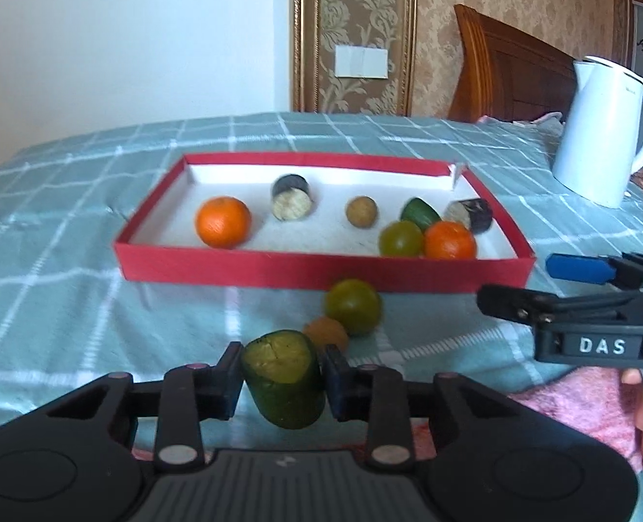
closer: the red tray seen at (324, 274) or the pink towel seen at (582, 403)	pink towel
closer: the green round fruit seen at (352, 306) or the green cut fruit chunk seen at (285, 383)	green cut fruit chunk
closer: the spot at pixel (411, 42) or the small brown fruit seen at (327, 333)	small brown fruit seen at (327, 333)
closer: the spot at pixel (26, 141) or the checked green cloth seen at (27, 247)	checked green cloth seen at (27, 247)
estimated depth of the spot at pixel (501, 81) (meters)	1.095
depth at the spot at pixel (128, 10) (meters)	0.613
